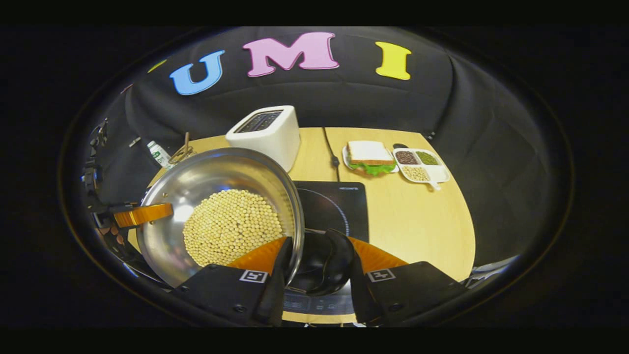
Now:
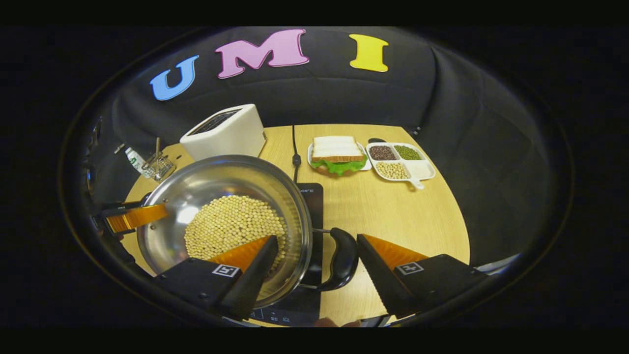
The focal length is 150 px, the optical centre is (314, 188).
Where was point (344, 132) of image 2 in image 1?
[371, 136]
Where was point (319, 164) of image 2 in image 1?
[357, 166]
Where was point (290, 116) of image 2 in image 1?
[320, 118]
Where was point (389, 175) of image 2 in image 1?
[413, 177]
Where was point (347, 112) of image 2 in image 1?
[371, 117]
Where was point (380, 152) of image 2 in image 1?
[404, 157]
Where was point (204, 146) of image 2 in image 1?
[254, 144]
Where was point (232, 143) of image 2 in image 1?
[281, 144]
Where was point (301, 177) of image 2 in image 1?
[341, 176]
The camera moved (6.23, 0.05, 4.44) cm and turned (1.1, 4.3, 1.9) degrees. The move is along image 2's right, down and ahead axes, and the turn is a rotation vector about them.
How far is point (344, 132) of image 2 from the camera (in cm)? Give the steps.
In image 1: (371, 136)
Lens distortion: too large to triangulate
Depth by eye ≈ 40.4 cm
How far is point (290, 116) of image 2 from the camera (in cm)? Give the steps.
In image 1: (320, 118)
Lens distortion: too large to triangulate
Depth by eye ≈ 51.5 cm
